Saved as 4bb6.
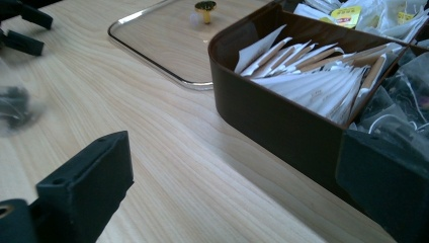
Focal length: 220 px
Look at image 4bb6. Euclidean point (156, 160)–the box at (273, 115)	105 mm
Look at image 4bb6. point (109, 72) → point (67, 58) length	93 mm
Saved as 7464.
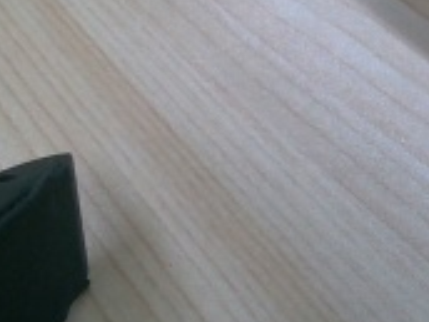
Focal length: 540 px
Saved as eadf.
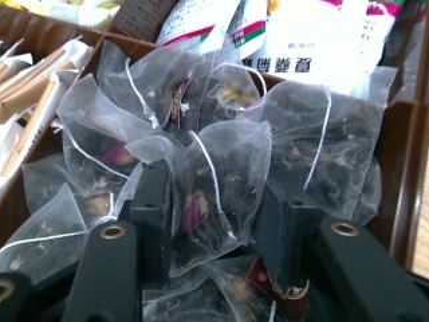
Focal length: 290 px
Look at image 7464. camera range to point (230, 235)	99 mm
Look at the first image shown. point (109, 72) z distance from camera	283 mm
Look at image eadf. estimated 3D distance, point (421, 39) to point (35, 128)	154 mm
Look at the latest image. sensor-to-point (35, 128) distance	108 mm
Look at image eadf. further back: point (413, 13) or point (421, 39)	Point (413, 13)
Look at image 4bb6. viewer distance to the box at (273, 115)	152 mm
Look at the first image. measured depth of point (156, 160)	188 mm
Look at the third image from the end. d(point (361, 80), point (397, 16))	142 mm
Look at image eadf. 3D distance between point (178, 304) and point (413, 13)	168 mm
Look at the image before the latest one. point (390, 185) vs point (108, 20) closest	Point (390, 185)
